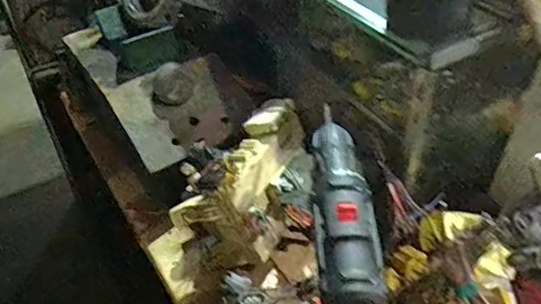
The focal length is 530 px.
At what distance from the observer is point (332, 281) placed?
39.5 cm

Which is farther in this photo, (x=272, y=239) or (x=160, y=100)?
(x=160, y=100)

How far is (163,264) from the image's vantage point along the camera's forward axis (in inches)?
25.80

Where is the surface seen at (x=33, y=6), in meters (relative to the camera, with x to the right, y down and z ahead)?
(-0.467, -0.287, 0.995)

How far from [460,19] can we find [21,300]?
5.348 ft

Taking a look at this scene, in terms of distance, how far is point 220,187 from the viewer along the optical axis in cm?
56.5

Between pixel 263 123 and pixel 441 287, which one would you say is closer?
pixel 441 287

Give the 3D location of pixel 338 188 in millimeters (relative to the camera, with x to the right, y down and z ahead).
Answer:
(54, 30, 439)

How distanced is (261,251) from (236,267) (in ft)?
0.152

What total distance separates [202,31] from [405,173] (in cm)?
37.7

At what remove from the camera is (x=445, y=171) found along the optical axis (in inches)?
26.66

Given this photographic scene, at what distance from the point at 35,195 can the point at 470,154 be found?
1770 mm

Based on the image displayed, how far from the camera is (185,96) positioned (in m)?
0.731

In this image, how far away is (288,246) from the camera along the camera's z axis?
0.657 meters

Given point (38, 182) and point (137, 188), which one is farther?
point (38, 182)

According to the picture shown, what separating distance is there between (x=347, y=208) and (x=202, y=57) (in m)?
0.413

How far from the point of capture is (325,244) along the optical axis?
418 millimetres

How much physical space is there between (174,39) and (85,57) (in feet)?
0.505

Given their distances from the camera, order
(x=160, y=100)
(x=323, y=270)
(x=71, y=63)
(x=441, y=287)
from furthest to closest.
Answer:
1. (x=71, y=63)
2. (x=160, y=100)
3. (x=441, y=287)
4. (x=323, y=270)

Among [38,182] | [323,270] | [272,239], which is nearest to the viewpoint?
[323,270]

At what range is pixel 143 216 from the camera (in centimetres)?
72.4

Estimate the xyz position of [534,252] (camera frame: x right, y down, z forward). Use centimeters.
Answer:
(26.9, 10.4, 57.7)

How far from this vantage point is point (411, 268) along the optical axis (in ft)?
1.837
